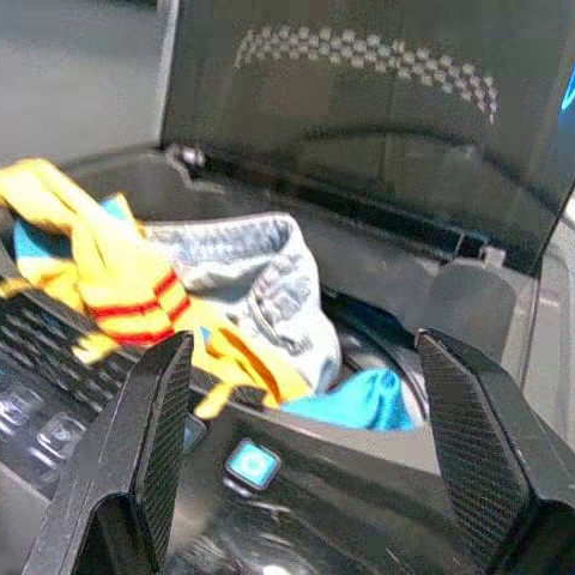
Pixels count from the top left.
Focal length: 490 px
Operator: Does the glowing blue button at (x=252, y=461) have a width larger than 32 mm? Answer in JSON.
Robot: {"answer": false}
